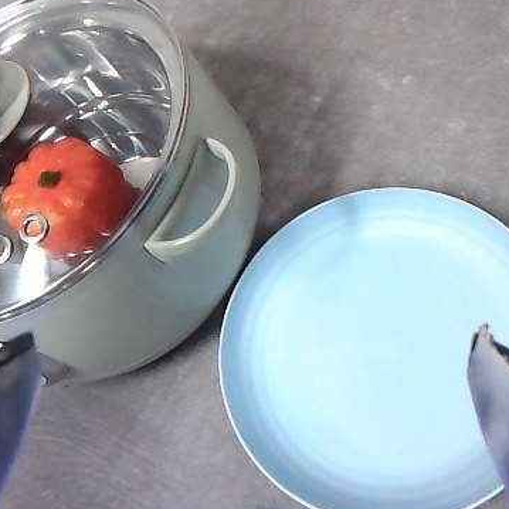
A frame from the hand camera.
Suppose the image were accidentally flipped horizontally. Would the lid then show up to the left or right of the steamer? right
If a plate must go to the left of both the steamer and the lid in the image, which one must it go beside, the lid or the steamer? the lid
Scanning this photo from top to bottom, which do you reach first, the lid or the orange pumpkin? the lid
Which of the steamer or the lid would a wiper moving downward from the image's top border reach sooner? the lid
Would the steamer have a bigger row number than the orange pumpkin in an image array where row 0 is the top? yes
